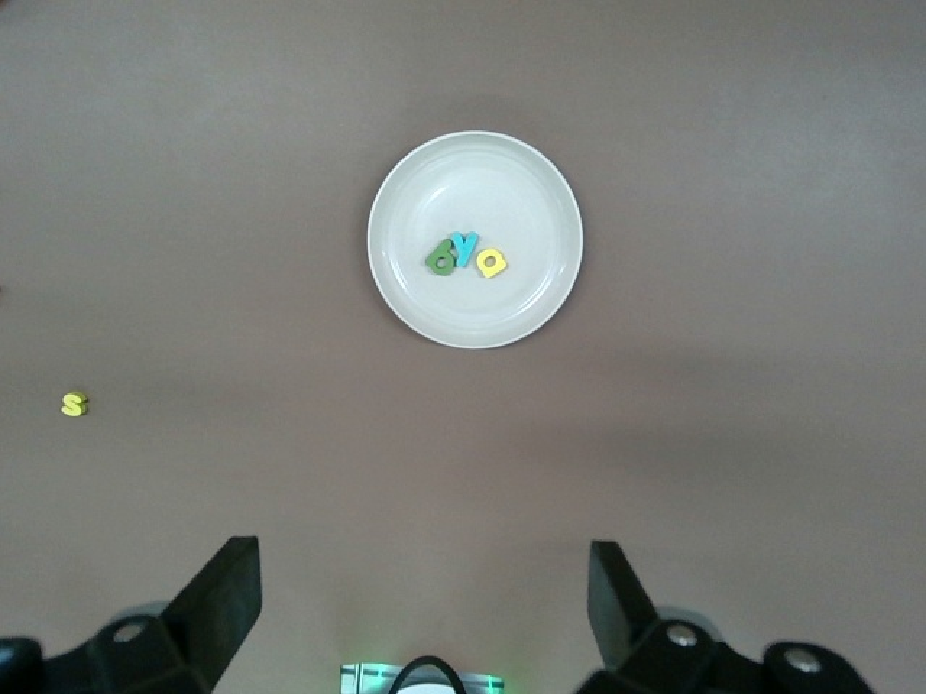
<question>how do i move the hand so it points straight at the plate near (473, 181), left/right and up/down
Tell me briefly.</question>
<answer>Just 21 mm right and 173 mm up.</answer>
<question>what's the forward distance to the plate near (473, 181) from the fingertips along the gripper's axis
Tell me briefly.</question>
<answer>Approximately 379 mm.</answer>
